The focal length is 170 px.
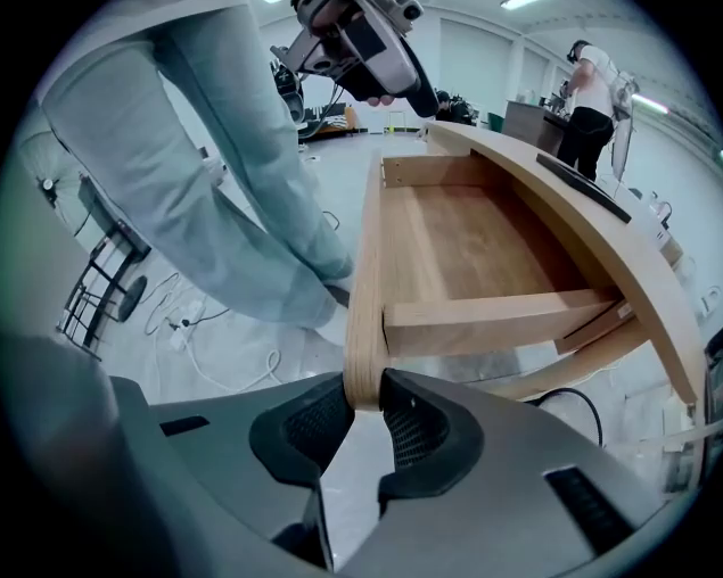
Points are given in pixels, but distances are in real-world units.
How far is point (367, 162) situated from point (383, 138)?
1412mm

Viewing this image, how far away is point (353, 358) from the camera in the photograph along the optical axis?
0.305 feet

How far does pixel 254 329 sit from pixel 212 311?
0.874 feet

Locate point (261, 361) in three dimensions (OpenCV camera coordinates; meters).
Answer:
(-0.319, 0.228, 0.480)

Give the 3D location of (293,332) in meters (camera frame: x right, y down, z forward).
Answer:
(-0.222, 0.142, 0.529)

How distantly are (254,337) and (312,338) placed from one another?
0.706 ft

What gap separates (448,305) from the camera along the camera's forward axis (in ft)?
0.34

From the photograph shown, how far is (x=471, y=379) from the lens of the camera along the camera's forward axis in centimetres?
39.4

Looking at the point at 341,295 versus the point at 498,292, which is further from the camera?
the point at 341,295

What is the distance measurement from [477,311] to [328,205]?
103.8 centimetres

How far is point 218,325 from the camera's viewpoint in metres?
0.56

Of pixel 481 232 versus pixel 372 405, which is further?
pixel 481 232

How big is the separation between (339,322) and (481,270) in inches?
14.81

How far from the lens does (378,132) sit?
8.393 ft

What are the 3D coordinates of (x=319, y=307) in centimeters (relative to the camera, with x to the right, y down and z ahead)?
(-10.6, 4.7, 42.5)

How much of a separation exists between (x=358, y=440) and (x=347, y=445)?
0.095ft

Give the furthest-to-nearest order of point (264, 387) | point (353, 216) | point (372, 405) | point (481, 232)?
point (353, 216), point (264, 387), point (481, 232), point (372, 405)

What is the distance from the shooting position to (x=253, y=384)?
0.44m

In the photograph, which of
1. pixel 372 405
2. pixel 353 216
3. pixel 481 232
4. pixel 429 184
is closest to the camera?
pixel 372 405

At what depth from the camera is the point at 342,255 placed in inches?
20.14

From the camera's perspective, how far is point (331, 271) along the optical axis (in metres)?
0.51

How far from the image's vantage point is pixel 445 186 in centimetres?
31.8

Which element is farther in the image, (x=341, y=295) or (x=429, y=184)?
(x=341, y=295)
